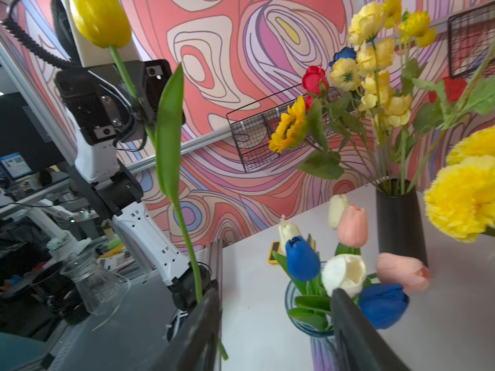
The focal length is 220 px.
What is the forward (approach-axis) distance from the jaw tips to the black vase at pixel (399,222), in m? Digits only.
0.295

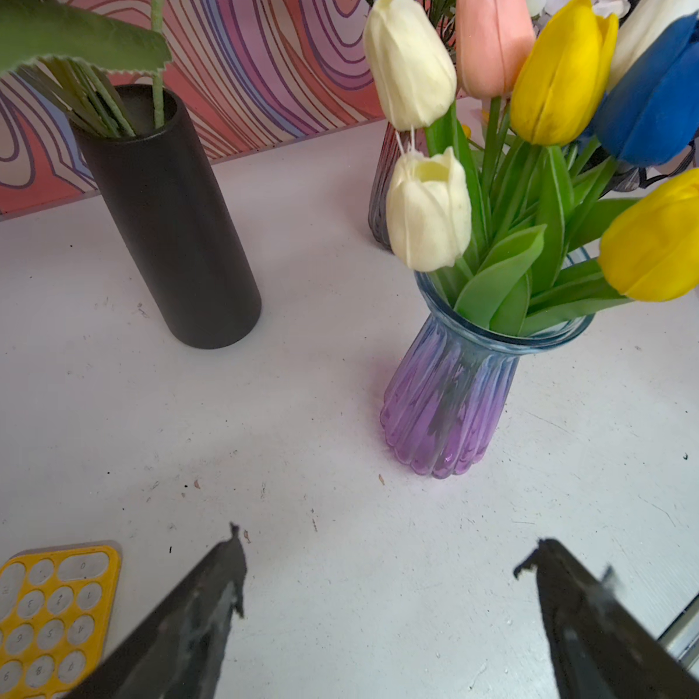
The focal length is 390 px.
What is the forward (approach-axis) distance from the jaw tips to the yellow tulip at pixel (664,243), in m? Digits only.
0.065

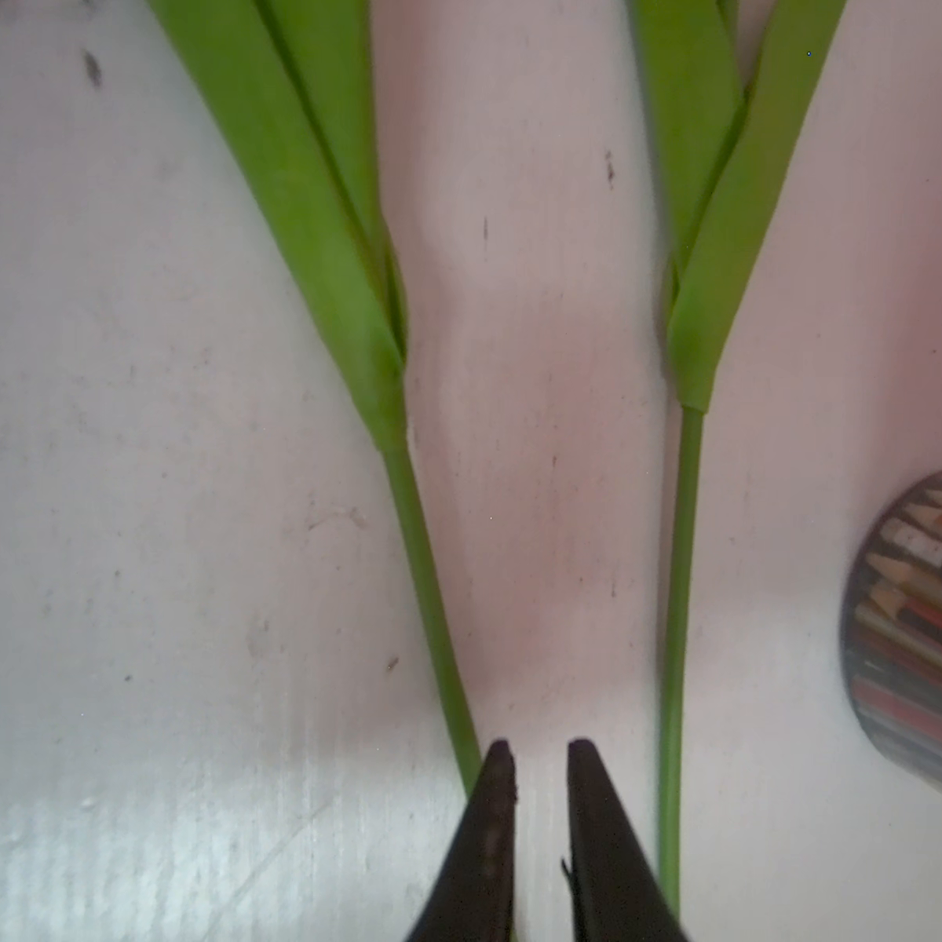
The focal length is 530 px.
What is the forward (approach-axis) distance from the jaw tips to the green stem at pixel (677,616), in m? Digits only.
0.035

